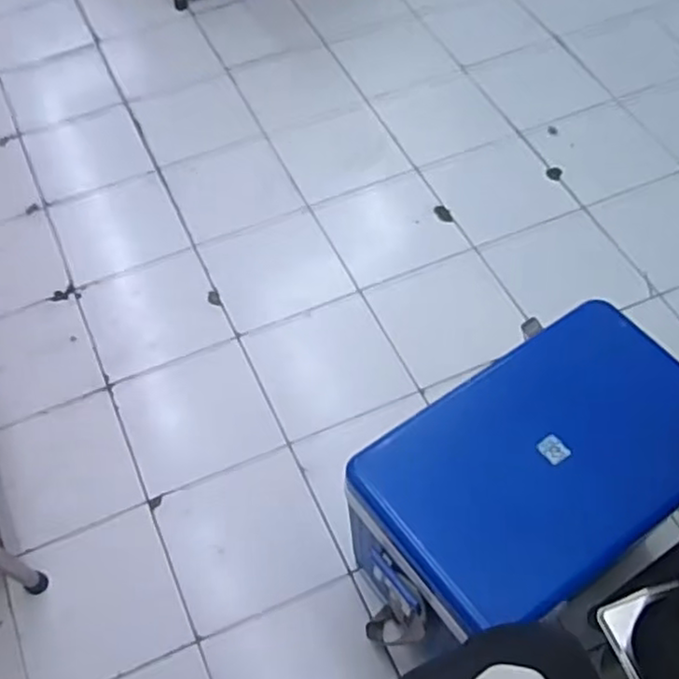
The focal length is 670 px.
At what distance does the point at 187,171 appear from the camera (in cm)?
184.2

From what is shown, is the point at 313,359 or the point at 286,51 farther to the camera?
the point at 286,51

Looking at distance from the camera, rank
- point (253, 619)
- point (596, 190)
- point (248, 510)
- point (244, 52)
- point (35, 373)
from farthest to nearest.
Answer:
point (244, 52)
point (596, 190)
point (35, 373)
point (248, 510)
point (253, 619)

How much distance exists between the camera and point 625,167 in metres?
1.78

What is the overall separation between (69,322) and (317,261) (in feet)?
1.93

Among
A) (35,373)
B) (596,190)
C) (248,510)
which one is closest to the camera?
(248,510)

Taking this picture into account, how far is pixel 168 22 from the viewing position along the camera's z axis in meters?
2.22

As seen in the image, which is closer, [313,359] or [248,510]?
[248,510]

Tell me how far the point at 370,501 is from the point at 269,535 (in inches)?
16.09

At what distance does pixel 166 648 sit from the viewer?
1.09 m

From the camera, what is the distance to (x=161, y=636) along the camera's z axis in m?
1.10

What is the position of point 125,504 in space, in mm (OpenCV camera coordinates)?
(-421, 331, 1273)

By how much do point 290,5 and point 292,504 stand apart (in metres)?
1.63

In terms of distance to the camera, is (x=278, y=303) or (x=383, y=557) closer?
(x=383, y=557)

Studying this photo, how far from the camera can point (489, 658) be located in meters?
0.66

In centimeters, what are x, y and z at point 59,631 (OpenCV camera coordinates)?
(-50.2, 52.5, 111.1)

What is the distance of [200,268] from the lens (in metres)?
1.63

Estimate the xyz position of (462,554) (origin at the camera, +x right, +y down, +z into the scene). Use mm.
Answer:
(162, 287, 846)

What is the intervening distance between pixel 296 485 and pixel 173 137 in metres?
1.09

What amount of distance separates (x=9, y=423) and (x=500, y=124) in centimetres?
143.8

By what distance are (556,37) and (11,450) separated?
188.9 cm

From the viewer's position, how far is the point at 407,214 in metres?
1.76

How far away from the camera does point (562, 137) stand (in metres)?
1.88
